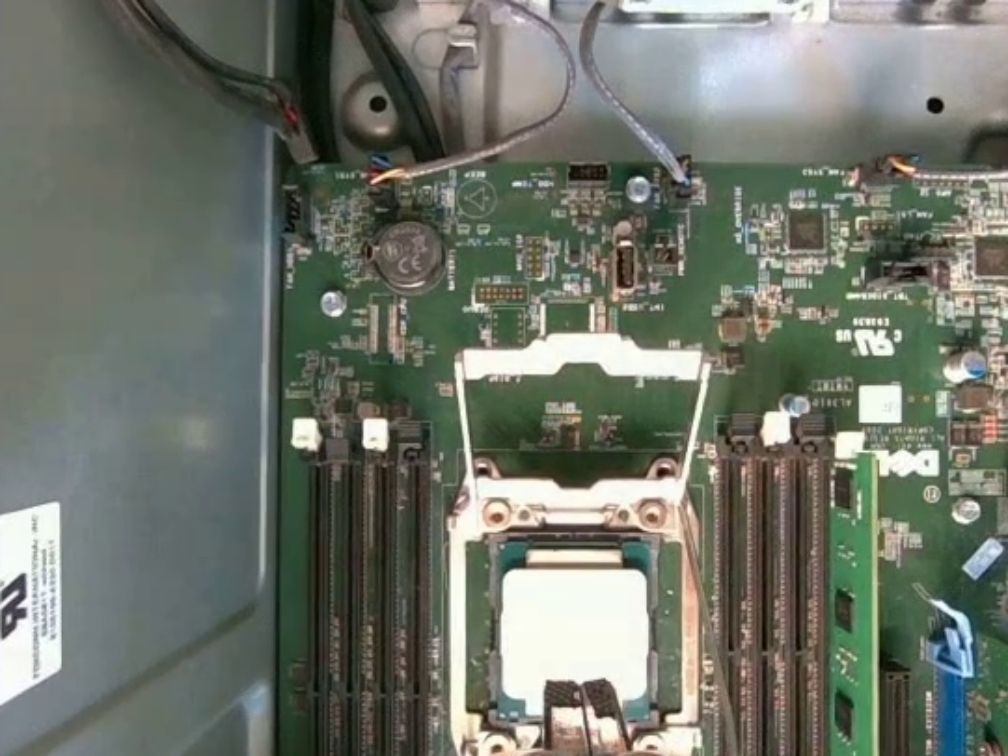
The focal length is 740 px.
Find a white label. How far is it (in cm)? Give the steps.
Pixel: (27, 602)
Opposite edges: (26, 509), (26, 691)
Span in the image = 691 - 509 = 182 px
True span: about 3.0 cm
Distance = focal length * true span / span in the image = 740 * 3.0 / 182 = 12.2 cm
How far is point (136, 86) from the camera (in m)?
0.154
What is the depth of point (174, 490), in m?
0.168
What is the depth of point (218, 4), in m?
0.183
